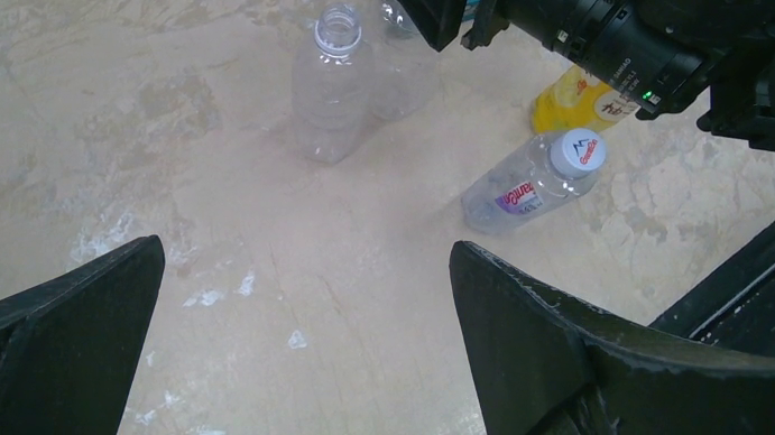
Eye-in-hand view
Does the right side of the frame lie nearer to the white cap at (579, 149) than the left side does?

yes

In a 1x2 grid whose cells are indexed by increasing x, which cell contains the white cap at (579, 149), column 1 or column 0?

column 1

Seen from the wrist camera, if a straight sideways move brings the gripper against the orange-yellow bottle at (579, 103), which side of the orange-yellow bottle at (579, 103), right or left, stays untouched?

right

